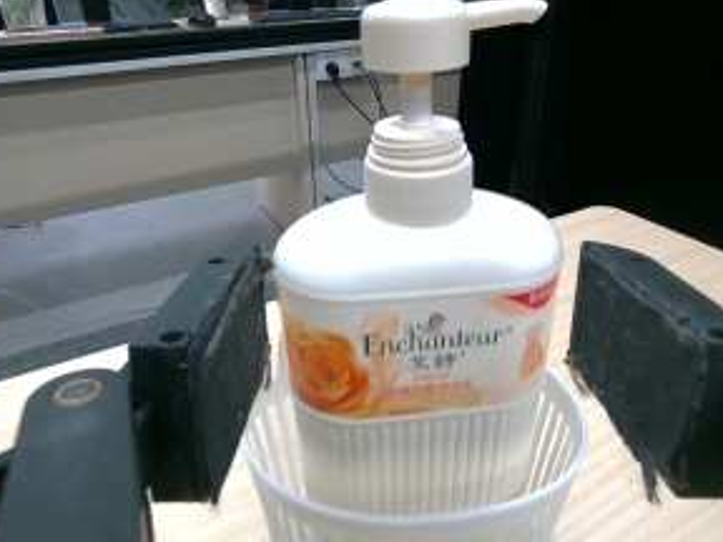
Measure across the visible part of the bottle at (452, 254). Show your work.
Actual size ≈ 9.3 cm
Endpoints: (274, 254), (561, 254)
Size in the image = 561 - 274 = 287 px
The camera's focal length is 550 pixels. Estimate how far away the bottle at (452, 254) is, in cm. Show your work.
Distance = focal length · actual size / size in the image = 550 · 9.3 / 287 = 17.8 cm
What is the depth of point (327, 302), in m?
0.170
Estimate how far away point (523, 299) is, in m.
0.175
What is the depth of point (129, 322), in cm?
162.6
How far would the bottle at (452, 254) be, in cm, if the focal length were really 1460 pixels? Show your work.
Distance = focal length · actual size / size in the image = 1460 · 9.3 / 287 = 47.3 cm
